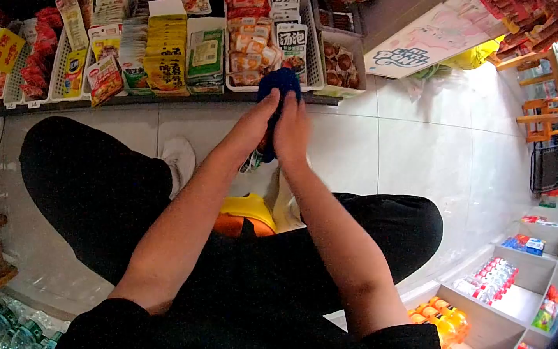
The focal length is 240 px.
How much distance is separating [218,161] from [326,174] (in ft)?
1.763

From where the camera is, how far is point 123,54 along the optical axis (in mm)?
403

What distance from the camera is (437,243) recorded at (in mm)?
361

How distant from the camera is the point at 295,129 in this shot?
1.141ft

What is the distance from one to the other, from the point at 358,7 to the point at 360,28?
7.3cm

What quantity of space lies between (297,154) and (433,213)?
28.1 centimetres

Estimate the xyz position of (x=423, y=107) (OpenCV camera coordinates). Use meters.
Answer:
(0.691, -0.281, 0.943)

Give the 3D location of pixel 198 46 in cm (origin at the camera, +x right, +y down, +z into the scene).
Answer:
(-18.8, -30.8, 49.6)

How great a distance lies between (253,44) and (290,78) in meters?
0.218

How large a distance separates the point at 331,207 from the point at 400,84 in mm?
811

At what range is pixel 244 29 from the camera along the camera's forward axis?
1.600 feet

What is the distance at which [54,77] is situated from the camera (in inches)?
15.56

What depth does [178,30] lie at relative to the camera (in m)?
0.418

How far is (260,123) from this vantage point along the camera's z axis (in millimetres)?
334

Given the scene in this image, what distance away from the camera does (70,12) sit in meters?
0.340

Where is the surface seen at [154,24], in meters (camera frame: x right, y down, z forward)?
(-0.265, -0.326, 0.396)

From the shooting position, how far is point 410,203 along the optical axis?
388 mm
